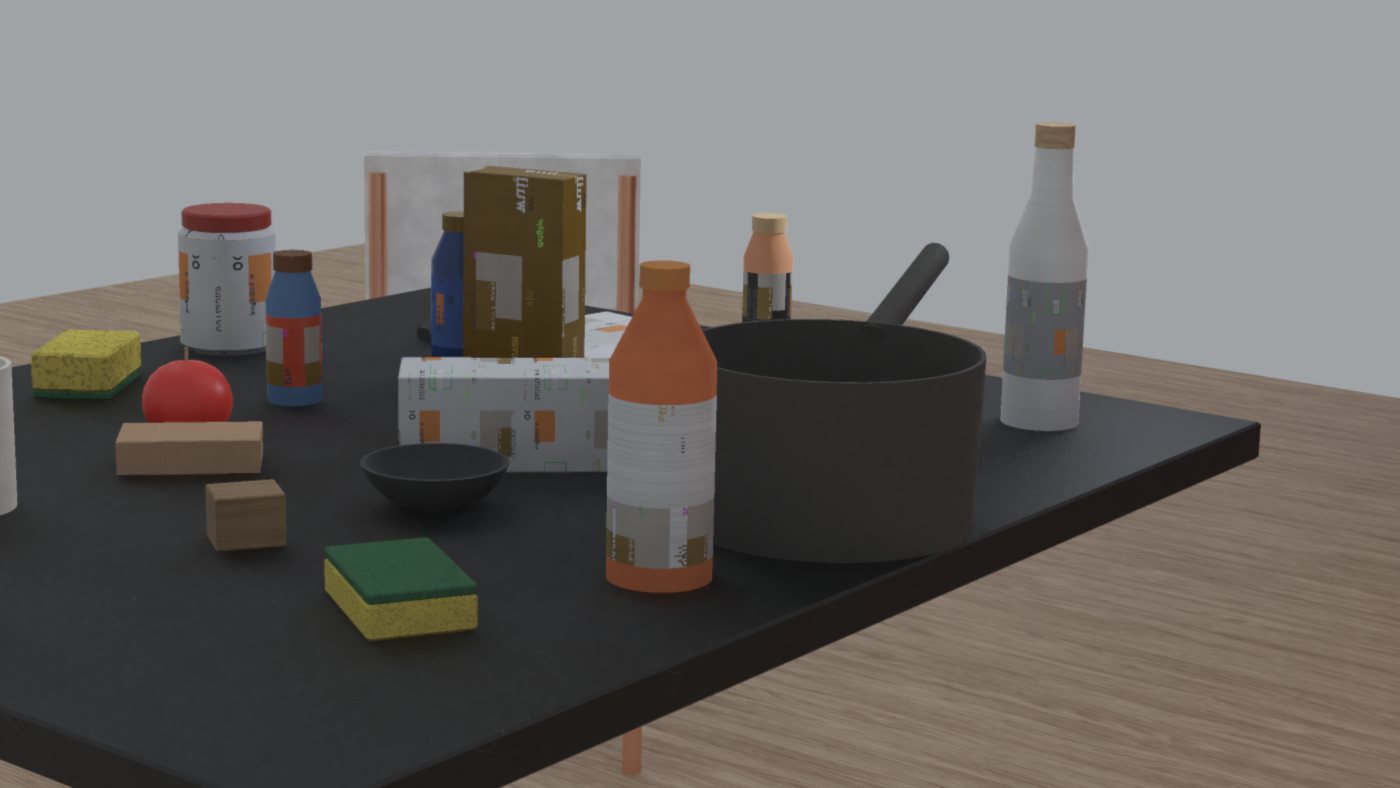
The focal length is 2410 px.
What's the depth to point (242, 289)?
Roughly 2.03 m.
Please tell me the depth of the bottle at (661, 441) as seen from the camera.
Roughly 1.41 m.
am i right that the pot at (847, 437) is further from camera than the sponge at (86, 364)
No.
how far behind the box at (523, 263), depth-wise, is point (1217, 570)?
Roughly 2.65 m.
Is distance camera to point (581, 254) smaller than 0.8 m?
No.
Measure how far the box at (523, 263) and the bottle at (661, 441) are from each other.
Roughly 0.53 m.
